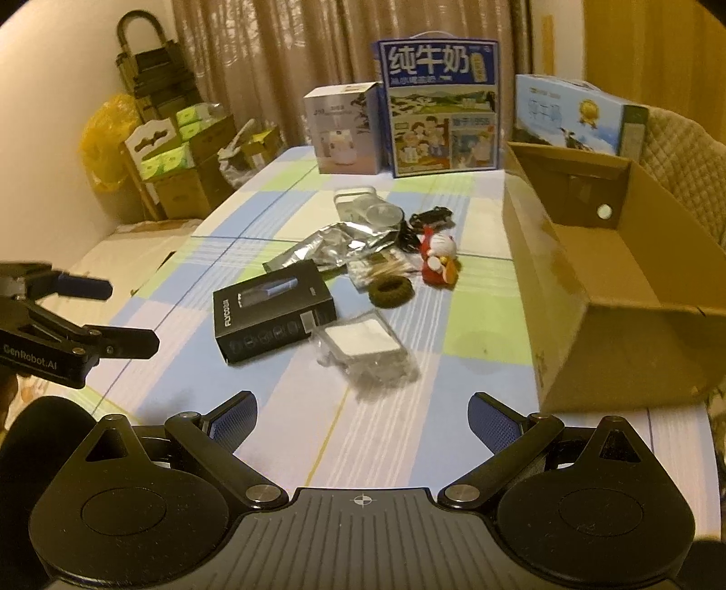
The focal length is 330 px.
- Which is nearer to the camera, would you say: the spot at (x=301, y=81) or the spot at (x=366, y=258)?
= spot at (x=366, y=258)
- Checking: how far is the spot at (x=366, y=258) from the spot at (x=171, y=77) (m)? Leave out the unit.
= 1.98
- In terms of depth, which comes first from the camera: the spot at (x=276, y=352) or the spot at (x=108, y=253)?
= spot at (x=276, y=352)
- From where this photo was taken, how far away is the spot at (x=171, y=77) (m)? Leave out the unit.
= 1.40
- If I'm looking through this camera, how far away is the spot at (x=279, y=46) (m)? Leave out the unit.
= 1.30
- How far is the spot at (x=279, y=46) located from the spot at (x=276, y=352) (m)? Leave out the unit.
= 1.73
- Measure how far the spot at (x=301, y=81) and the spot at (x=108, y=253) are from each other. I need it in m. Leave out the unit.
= 1.27
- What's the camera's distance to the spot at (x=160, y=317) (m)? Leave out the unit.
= 0.42
